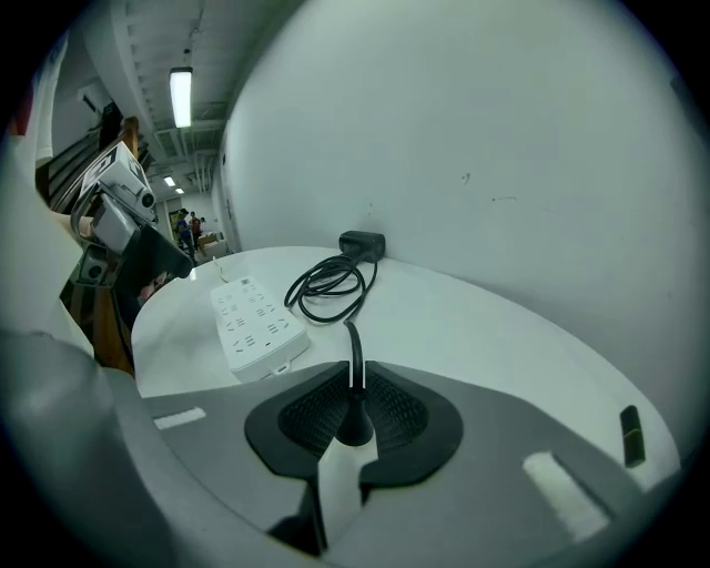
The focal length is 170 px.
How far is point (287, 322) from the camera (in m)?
0.189
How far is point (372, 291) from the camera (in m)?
0.308
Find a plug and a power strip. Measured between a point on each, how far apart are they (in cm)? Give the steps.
Plug: pixel (358, 245), depth ≈ 42.1 cm
Power strip: pixel (262, 337), depth ≈ 16.7 cm
Difference across the image ≈ 18.8 cm
Depth difference = 42.1 - 16.7 = 25.4 cm
Total distance = √(difference across the image² + depth difference²) = √(18.8² + 25.4²) = 31.6 cm
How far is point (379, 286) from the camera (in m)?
0.322
